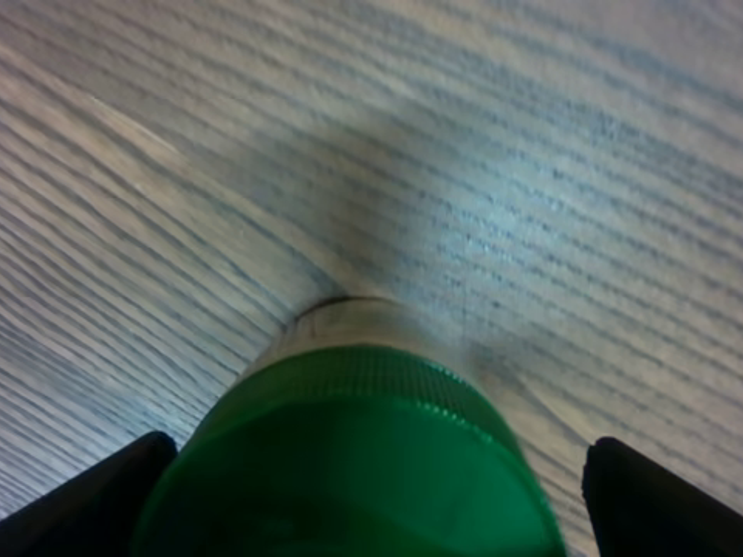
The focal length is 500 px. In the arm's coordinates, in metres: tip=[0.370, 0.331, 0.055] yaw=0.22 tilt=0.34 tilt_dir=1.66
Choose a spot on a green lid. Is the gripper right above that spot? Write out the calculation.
Green lid: at (352, 457)
Going straight down, the gripper lands at: (386, 460)
Gap right in the image ≈ -0.007 m
Gap up in the image ≈ 0.012 m
Image right, in the arm's axes = (cos(yaw), sin(yaw)) = (cos(0.22), sin(0.22)) = (0.976, 0.218)
Image up, in the arm's axes = (-sin(yaw), cos(yaw)) = (-0.218, 0.976)
Move = gap right * image right + gap up * image up = -0.007 * (0.976, 0.218) + 0.012 * (-0.218, 0.976) = (-0.009, 0.010) m
Target = tip + move = (0.370, 0.331) + (-0.009, 0.010) = (0.361, 0.341) m
Length of the move = sqrt((-0.009)^2 + 0.010^2) = 0.013 m
Lined up (within 0.02 m)? 0.013 < 0.02, so yes
